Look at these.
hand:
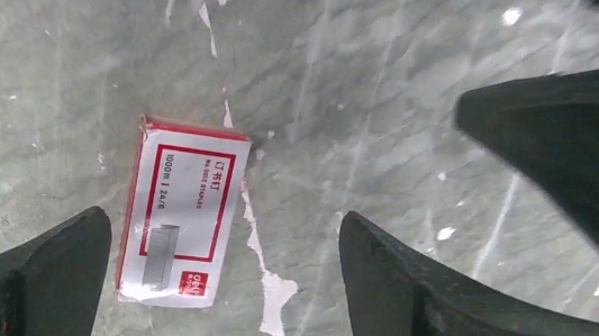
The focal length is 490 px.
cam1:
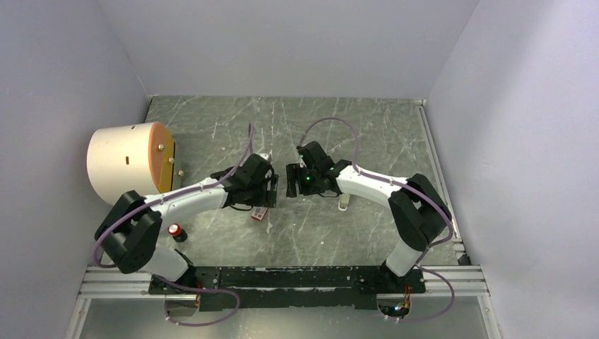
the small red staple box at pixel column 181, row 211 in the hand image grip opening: 3.7 cm
